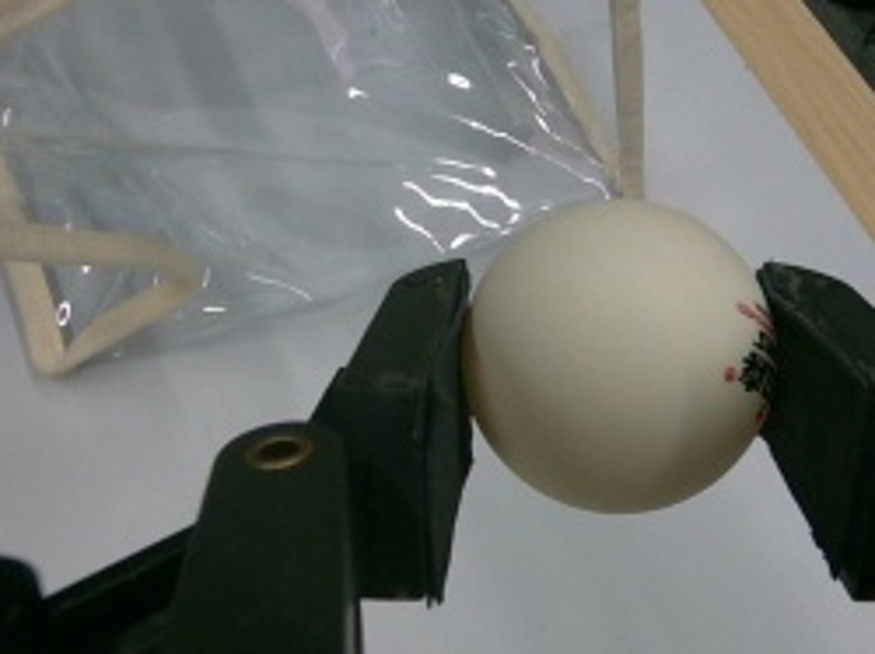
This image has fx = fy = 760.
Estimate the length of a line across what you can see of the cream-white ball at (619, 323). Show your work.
Actual span ≈ 3.8 cm
Opposite edges: (619, 201), (619, 512)
Span in the image = 512 - 201 = 311 px
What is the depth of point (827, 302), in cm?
9.0
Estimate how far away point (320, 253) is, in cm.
30.7
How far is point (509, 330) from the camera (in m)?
0.088
